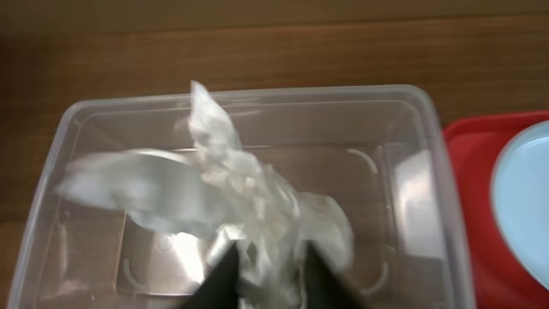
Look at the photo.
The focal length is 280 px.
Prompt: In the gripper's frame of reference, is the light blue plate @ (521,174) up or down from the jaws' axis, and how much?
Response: down: 67 mm

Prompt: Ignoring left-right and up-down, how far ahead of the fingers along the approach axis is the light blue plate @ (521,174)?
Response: roughly 171 mm

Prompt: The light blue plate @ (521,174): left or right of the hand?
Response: right

